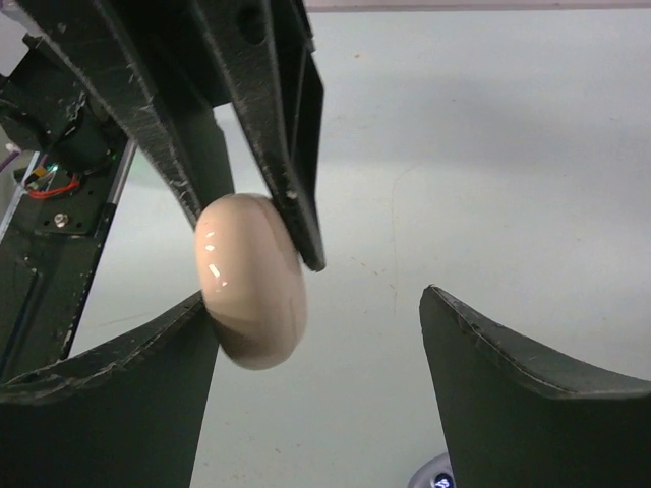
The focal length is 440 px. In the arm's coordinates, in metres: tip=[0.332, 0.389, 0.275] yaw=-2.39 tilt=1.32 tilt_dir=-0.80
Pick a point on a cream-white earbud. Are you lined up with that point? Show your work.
Cream-white earbud: pixel (250, 275)
Going straight down, the gripper lands at: (342, 389)
Gap right in the picture ≈ -0.017 m
Gap up in the picture ≈ -0.005 m, after correcting for the viewing angle (in raw pixels, the point is above the landing spot)
Picture right, in the arm's axes = (cos(yaw), sin(yaw)) = (cos(-2.39), sin(-2.39)) = (-0.731, -0.683)
Picture up, in the arm's axes = (-sin(yaw), cos(yaw)) = (0.683, -0.731)
Move = gap right × picture right + gap up × picture up = -0.017 × (-0.731, -0.683) + (-0.005) × (0.683, -0.731) = (0.009, 0.015) m
Goal = tip + move = (0.332, 0.389) + (0.009, 0.015) = (0.341, 0.404) m
Distance to move = √(0.009² + 0.015²) = 0.017 m
Lined up (within 0.02 m)? 0.017 < 0.02, so yes
